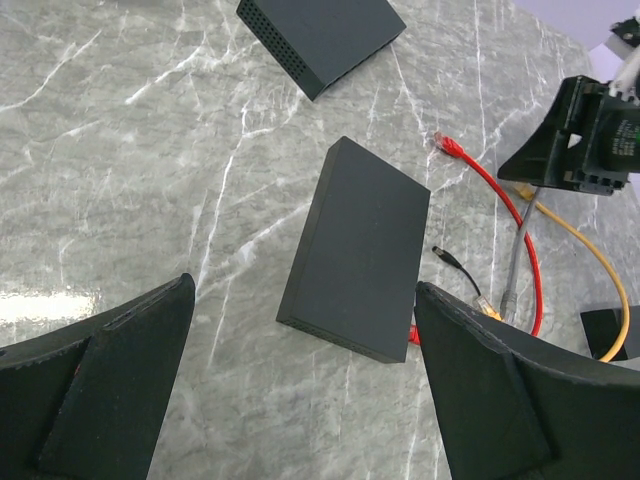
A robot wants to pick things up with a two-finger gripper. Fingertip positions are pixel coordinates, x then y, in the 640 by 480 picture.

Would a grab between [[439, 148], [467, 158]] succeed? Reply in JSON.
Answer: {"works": false, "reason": "too_narrow"}

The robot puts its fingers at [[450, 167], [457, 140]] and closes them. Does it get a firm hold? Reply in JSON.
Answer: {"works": true}

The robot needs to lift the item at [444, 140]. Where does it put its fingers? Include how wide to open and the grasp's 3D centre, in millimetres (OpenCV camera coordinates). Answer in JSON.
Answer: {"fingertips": [[448, 167], [451, 134]], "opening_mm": 46, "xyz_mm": [144, -101, 427]}

